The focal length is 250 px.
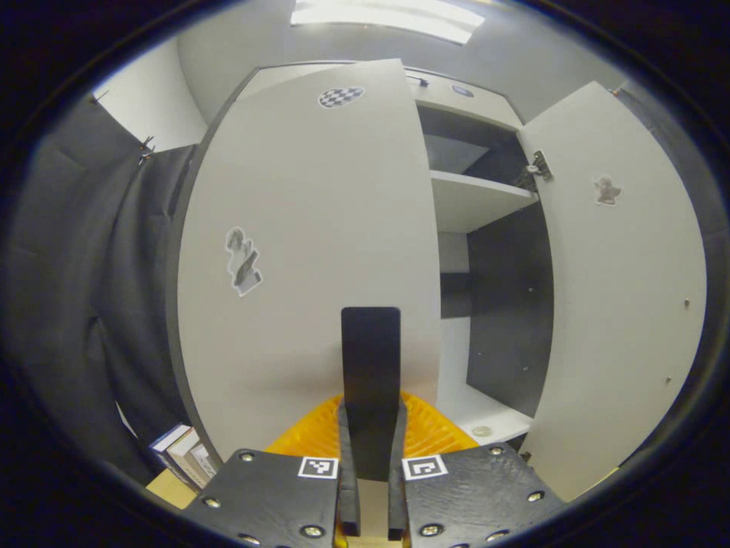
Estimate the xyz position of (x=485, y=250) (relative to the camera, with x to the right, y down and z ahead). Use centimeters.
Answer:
(10.7, -2.4, 19.6)

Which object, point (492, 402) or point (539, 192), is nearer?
point (539, 192)

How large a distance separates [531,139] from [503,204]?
62 mm

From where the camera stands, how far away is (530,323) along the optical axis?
5.39 inches

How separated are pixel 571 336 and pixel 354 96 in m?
0.211

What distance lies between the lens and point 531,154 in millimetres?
117

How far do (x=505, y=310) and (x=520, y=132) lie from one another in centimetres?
15.8

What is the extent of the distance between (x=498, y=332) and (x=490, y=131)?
0.181 meters

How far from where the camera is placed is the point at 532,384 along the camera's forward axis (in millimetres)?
124

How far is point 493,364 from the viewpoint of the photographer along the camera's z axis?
0.177m

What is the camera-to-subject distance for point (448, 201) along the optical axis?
14.6 cm

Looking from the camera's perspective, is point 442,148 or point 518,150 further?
point 442,148

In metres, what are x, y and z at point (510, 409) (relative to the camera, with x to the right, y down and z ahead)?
(0.117, 0.123, 0.140)

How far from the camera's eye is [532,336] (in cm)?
13.3

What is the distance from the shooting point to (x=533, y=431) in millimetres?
105

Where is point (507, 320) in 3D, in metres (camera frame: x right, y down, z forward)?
(0.111, 0.040, 0.164)

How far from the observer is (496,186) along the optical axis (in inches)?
4.74

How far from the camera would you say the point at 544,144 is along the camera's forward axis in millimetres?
103

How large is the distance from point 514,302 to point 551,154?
0.123 metres

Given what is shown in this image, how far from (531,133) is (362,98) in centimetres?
11.8

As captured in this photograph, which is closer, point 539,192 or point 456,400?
point 539,192
